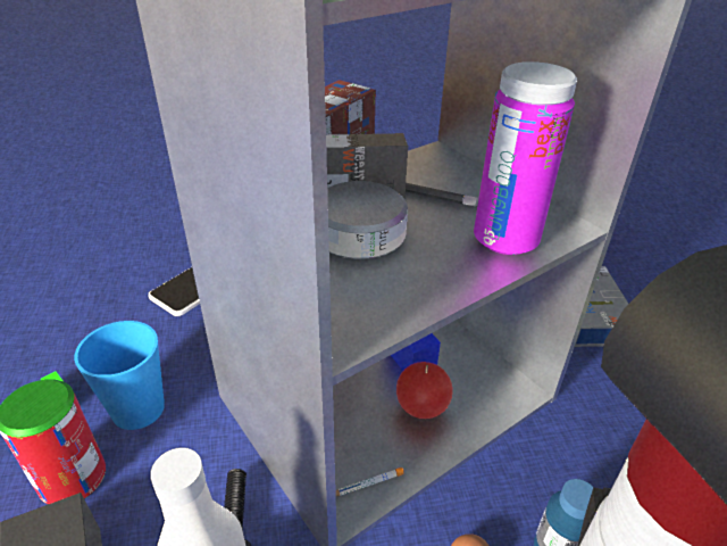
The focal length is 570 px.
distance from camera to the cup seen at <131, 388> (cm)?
60 cm

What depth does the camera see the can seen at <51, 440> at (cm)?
52 cm

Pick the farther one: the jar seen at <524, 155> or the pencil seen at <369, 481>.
The pencil

